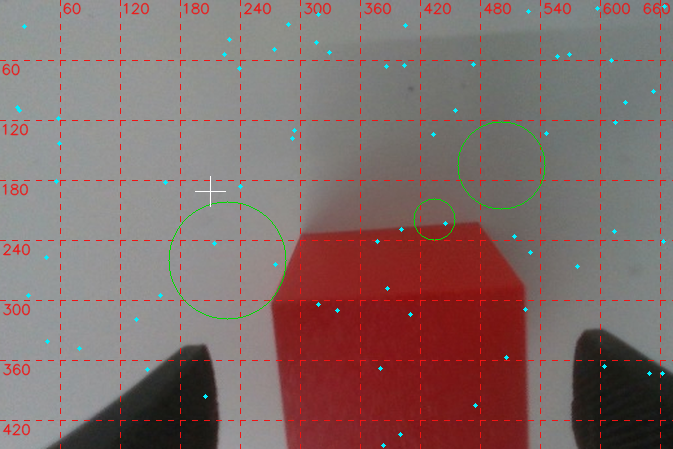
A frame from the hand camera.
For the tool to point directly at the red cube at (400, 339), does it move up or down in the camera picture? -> Up, in the camera frame.
